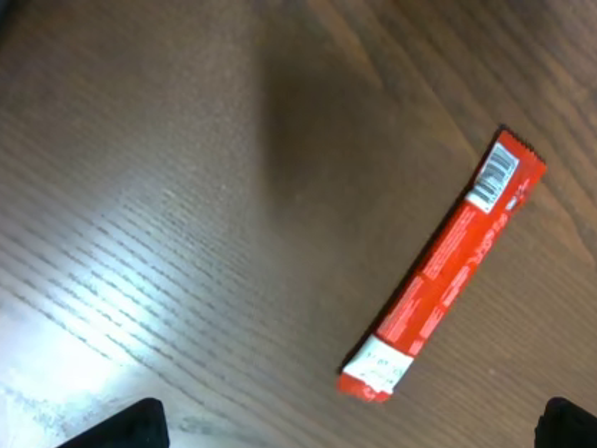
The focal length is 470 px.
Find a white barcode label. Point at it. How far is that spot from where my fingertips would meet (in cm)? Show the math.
Where the fingertips would meet: pixel (341, 422), depth ≈ 9.5 cm
White barcode label: pixel (500, 166), depth ≈ 23.3 cm
Ahead = object depth - fingertip depth = 23.3 - 9.5 = 13.8 cm
Right of the fingertips ≈ 7.8 cm
Down from the fingertips ≈ -7.9 cm
Total distance = sqrt(ahead^2 + right^2 + down^2) = sqrt(13.8^2 + 7.8^2 + (-7.9)^2) = 17.7 cm
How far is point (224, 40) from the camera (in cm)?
20.2
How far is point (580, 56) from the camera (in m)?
0.24
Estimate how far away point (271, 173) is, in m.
0.22
